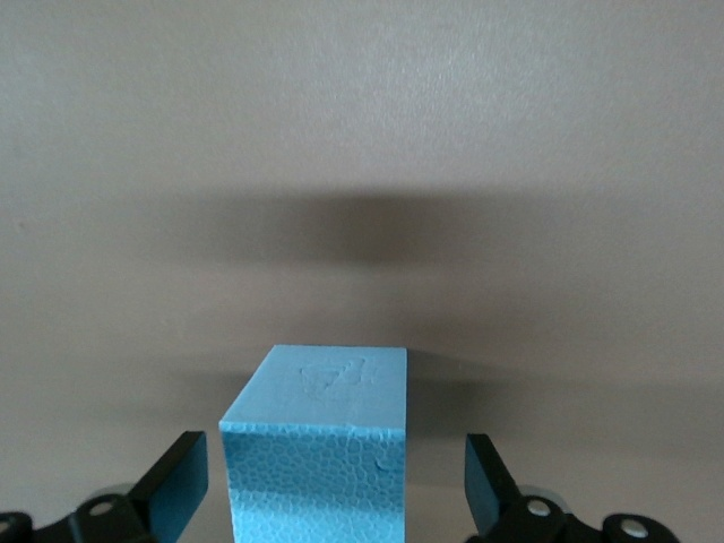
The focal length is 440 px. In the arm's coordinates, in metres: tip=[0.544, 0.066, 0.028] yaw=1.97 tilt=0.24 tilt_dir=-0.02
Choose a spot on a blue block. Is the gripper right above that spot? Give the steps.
Blue block: pixel (312, 432)
Where the gripper would land: (338, 442)
Error right in the image: about -0.003 m
Error up in the image: about 0.025 m
Image right, in the arm's axes = (cos(yaw), sin(yaw)) = (cos(1.97), sin(1.97)) = (-0.389, 0.921)
Image up, in the arm's axes = (-sin(yaw), cos(yaw)) = (-0.921, -0.389)
Move = error right * image right + error up * image up = -0.003 * (-0.389, 0.921) + 0.025 * (-0.921, -0.389) = (-0.022, -0.012) m
Target = tip + move = (0.544, 0.066) + (-0.022, -0.012) = (0.522, 0.054) m
Length of the move = sqrt((-0.022)^2 + (-0.012)^2) = 0.025 m
Lined up (within 0.02 m)? 0.025 >= 0.02, so no
